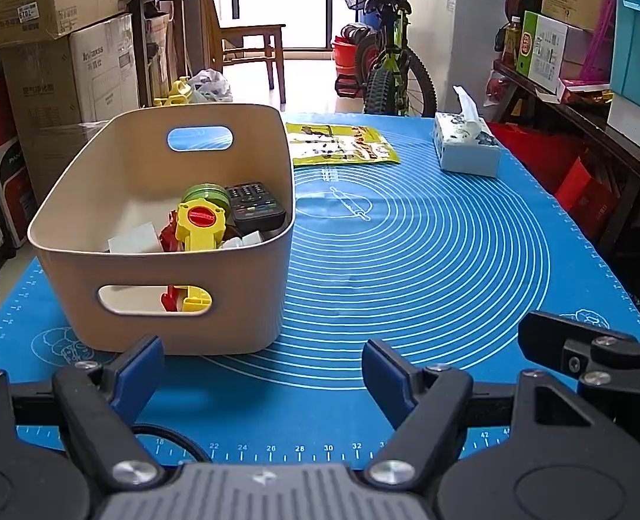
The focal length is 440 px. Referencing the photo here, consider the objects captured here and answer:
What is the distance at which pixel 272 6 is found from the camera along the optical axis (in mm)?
2994

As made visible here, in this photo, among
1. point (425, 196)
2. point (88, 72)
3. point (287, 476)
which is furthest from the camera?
point (88, 72)

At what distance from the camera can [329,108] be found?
7.298 feet

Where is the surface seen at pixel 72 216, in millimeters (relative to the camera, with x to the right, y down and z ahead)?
(-225, -38, 354)

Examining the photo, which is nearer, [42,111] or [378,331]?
[378,331]

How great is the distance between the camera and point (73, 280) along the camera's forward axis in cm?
27.0

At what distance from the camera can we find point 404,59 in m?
1.235

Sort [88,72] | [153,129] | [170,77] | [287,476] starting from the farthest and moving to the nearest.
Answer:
[170,77], [88,72], [153,129], [287,476]

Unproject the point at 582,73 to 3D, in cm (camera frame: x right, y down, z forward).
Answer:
(74.3, -49.3, 97.3)

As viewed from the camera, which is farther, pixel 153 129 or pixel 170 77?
pixel 170 77

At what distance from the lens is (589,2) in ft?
2.955

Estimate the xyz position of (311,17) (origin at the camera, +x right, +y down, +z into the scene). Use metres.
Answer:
(-0.024, -1.902, 3.078)

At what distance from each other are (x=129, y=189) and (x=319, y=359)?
33.0 centimetres

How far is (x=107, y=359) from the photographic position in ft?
1.082

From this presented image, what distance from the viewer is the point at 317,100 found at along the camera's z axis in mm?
2343

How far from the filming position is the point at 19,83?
913mm

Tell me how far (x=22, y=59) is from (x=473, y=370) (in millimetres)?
1218

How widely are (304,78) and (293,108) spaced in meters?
0.622

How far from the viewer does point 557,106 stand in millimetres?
1048

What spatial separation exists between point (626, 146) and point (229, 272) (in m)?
0.978

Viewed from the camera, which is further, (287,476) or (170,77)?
(170,77)

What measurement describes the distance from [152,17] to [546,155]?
5.260ft

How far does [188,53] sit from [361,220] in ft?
6.741
